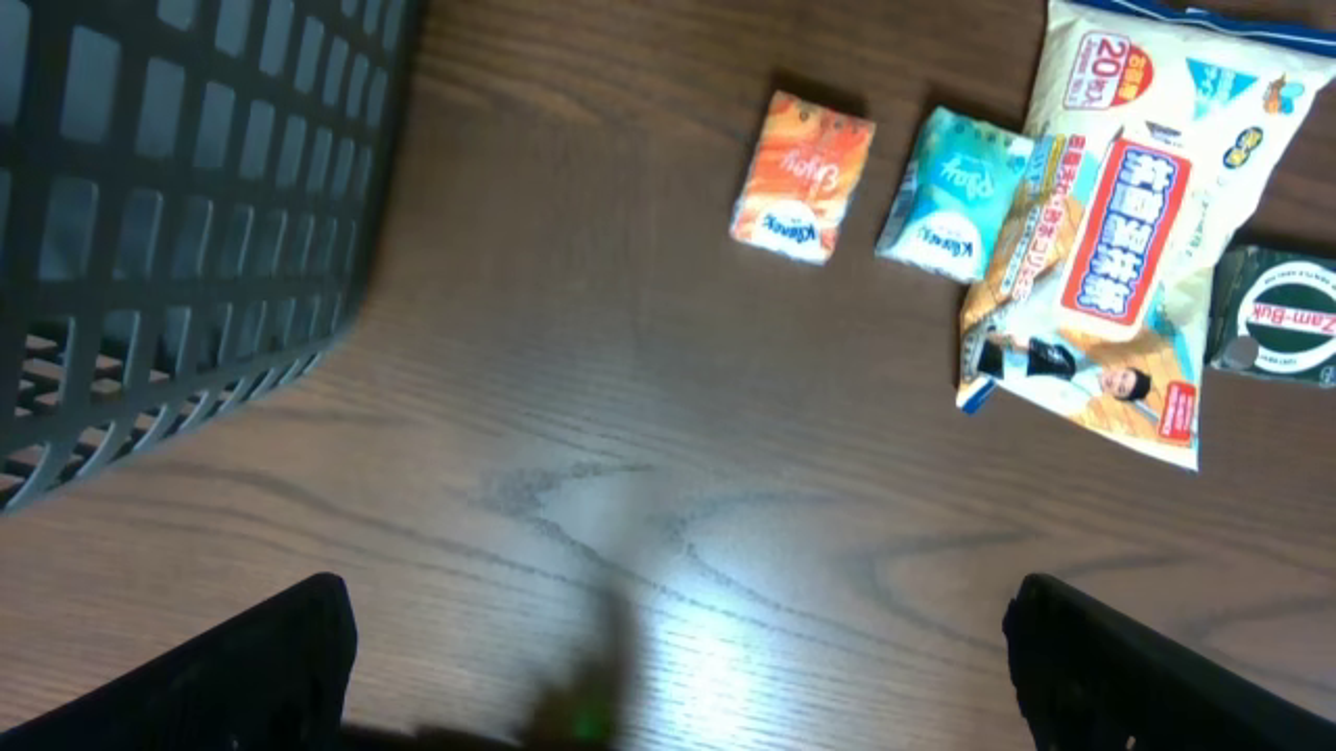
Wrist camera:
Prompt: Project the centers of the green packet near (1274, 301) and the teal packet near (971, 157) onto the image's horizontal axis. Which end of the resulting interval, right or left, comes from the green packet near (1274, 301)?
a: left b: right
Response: b

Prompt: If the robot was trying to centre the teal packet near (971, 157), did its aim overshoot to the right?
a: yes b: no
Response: b

